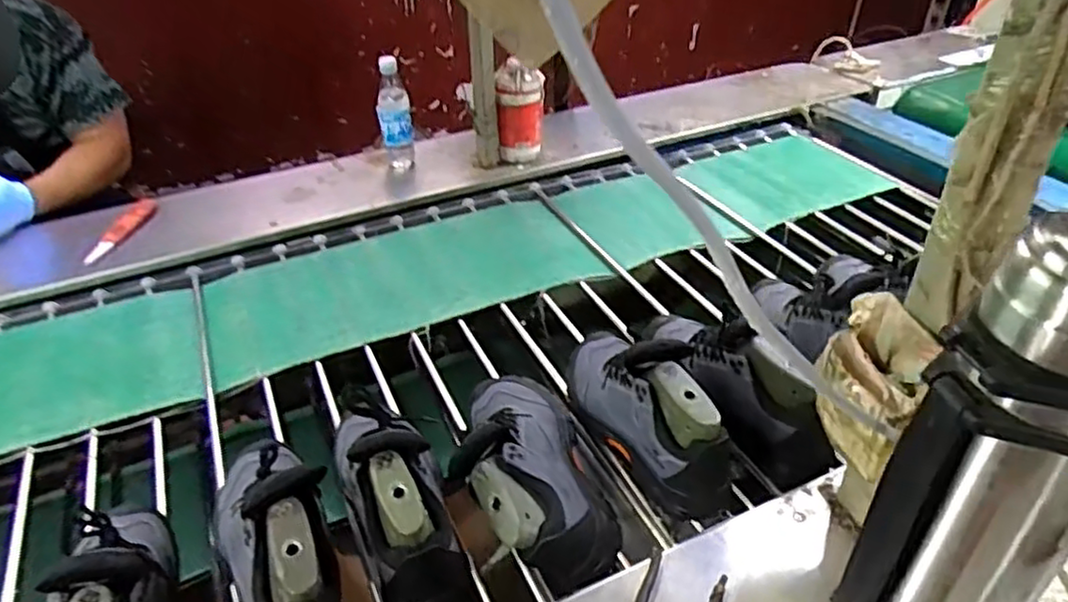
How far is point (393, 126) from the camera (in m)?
1.341
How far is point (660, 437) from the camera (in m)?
0.759
